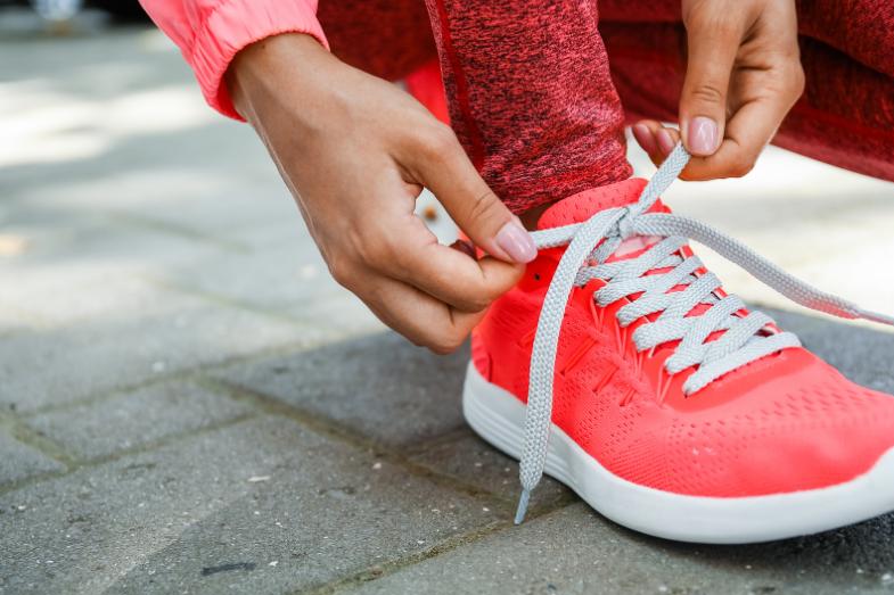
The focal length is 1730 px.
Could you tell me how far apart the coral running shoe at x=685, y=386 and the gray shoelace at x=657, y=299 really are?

5.1cm

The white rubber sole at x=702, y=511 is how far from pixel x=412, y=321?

16.3cm

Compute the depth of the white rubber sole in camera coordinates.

79.0cm

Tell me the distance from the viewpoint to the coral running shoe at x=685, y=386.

82.1cm

